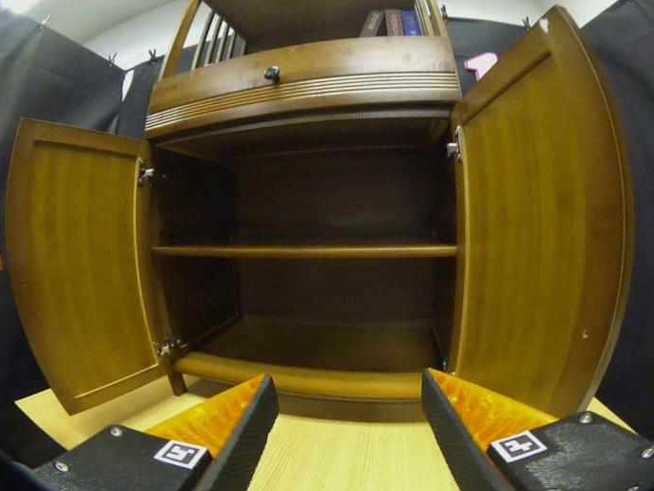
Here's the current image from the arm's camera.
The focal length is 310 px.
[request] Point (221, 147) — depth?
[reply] 62.8 centimeters
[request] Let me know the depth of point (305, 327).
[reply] 88.1 centimeters
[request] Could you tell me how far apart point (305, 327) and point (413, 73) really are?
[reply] 78.5 centimeters
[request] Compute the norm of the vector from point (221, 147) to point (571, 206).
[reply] 65.8 centimeters
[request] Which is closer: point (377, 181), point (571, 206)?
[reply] point (571, 206)
